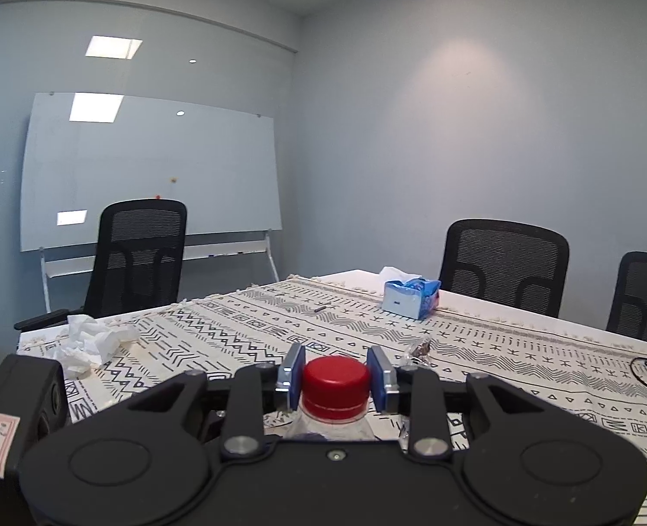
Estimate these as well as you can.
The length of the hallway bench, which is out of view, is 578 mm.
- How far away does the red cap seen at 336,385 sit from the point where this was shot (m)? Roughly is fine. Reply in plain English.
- Roughly 0.1 m.
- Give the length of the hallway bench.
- The hallway bench is 578 mm long.
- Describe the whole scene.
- A table covered with a black and white patterned cloth stands in a room with pale walls, with black mesh chairs around it and a whiteboard behind. A tissue box and crumpled white tissues are on the table. In the foreground, a black gripper is positioned around a bottle with a red cap.
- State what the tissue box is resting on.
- The patterned cloth on the table.
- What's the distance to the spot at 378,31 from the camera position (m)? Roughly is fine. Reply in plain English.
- Estimated at 1.9 m.
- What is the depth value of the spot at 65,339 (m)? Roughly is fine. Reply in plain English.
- I'd estimate 0.4 m.
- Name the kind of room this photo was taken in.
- A meeting room or office.
